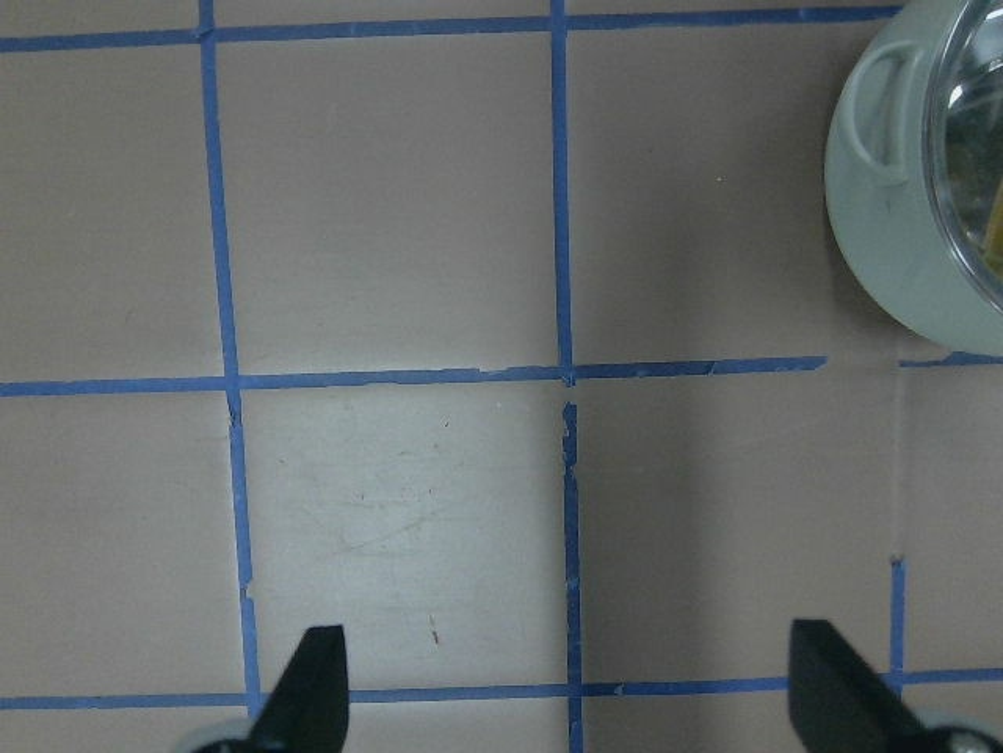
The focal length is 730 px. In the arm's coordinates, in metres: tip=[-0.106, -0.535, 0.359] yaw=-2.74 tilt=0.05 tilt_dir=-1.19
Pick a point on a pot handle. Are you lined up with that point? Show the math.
Pot handle: at (889, 173)
Spot straight below the gripper: (527, 428)
Offset right in the image ≈ 0.194 m
Offset up in the image ≈ 0.149 m
Image right, in the arm's axes = (cos(yaw), sin(yaw)) = (cos(-2.74), sin(-2.74)) = (-0.920, -0.391)
Image up, in the arm's axes = (-sin(yaw), cos(yaw)) = (0.391, -0.920)
Move = offset right × image right + offset up × image up = 0.194 × (-0.920, -0.391) + 0.149 × (0.391, -0.920) = (-0.120, -0.213) m
Goal = tip + move = (-0.106, -0.535) + (-0.120, -0.213) = (-0.226, -0.748) m
Distance to move = √((-0.120)² + (-0.213)²) = 0.244 m
Lined up (within 0.02 m)? 0.244 ≥ 0.02, so no
